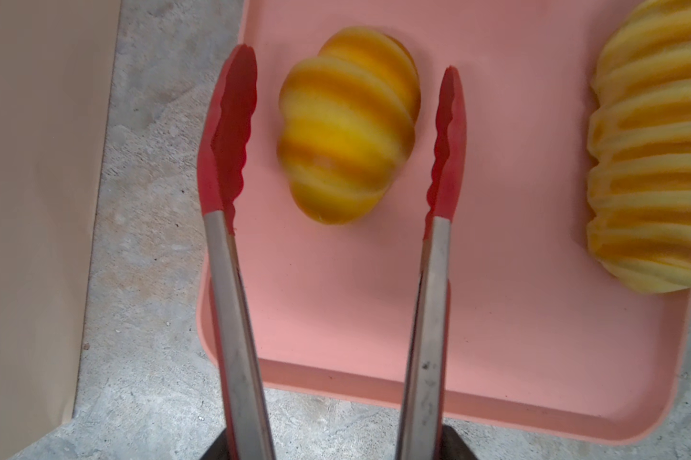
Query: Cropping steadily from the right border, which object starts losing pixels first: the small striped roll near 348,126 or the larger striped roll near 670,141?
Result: The larger striped roll.
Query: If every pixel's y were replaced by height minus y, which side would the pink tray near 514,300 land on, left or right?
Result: Right.
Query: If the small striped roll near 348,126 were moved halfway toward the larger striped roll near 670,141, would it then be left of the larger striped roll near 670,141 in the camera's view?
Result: Yes.
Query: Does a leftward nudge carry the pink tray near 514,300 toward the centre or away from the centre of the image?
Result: Toward the centre.
